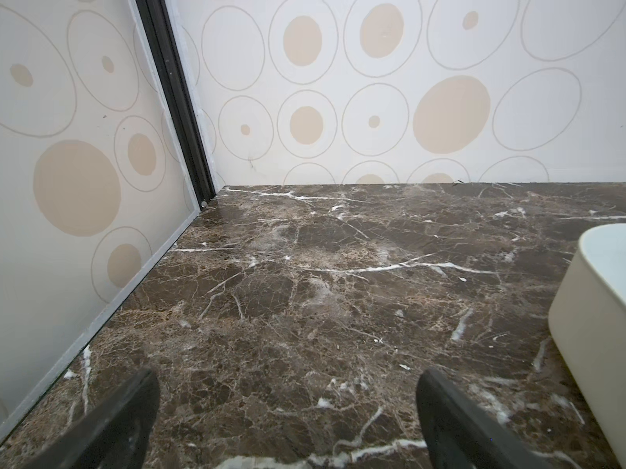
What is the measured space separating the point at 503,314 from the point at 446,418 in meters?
0.212

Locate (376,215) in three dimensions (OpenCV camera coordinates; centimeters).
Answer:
(8.9, -2.6, 39.3)

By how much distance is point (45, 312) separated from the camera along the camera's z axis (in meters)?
0.251

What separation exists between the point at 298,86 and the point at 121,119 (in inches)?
10.45

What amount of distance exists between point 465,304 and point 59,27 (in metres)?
0.495

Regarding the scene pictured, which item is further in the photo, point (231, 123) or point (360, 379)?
point (231, 123)

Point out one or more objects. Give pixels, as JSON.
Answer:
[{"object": "bin", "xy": [606, 308]}]

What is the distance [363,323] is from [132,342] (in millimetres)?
217

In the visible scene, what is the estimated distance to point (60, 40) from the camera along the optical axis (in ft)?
0.850

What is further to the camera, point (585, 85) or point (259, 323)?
point (585, 85)

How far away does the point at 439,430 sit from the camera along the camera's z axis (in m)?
0.086

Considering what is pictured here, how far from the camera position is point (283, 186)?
490 mm

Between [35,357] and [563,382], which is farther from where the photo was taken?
[35,357]

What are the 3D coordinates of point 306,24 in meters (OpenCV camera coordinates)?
(-0.011, -0.285, 0.382)

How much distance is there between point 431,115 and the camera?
1.408 ft

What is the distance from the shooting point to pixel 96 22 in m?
0.300

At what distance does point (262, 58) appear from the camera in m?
0.409

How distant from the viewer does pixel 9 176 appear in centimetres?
21.8
